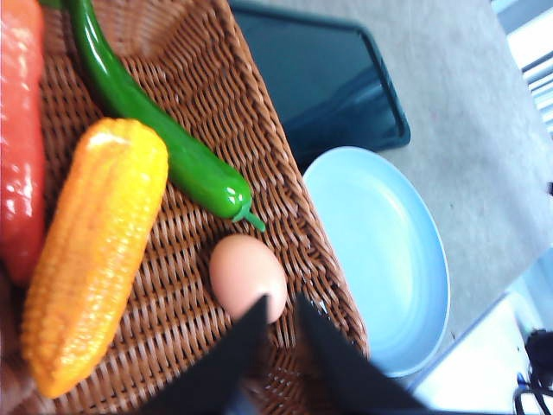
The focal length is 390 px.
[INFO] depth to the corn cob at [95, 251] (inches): 7.0
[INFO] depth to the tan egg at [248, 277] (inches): 9.1
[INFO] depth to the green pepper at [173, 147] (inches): 9.4
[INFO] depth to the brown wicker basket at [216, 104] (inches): 10.9
